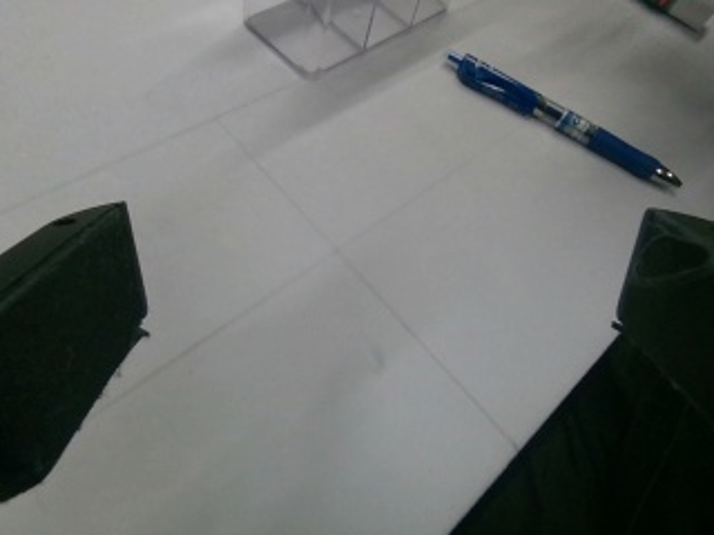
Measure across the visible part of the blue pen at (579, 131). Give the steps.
True size ≈ 15.0 cm
Opposite edges: (446, 57), (678, 186)
Size in the image = sqrt((678 - 446)^2 + (186 - 57)^2) = 265 px
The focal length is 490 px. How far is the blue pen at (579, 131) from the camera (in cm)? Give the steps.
Distance from the camera = focal length * true size / size in the image = 490 * 15.0 / 265 = 27.7 cm
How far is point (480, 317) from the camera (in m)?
0.21
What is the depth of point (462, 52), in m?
0.30
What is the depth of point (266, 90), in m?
0.25
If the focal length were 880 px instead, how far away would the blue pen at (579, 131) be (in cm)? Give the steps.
Distance from the camera = focal length * true size / size in the image = 880 * 15.0 / 265 = 49.8 cm
